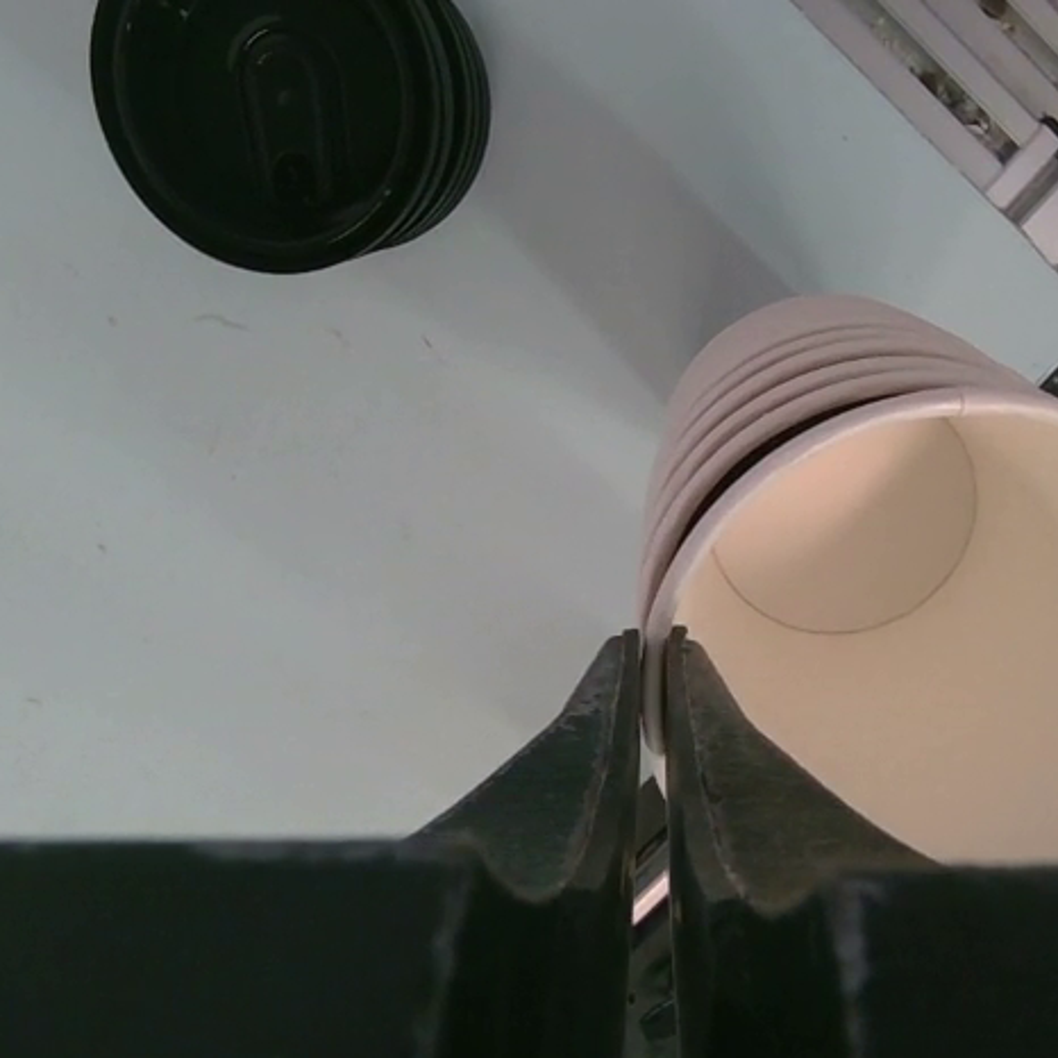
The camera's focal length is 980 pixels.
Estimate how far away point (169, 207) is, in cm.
26.0
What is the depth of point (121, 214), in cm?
33.3
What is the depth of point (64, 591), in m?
0.376
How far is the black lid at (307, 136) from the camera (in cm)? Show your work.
Actual span ≈ 8.4 cm
Edge pixels: (107, 136), (434, 136)
Span in the image = 434 - 107 = 327 px
Depth = focal length * actual span / span in the image = 980 * 8.4 / 327 = 25.2 cm
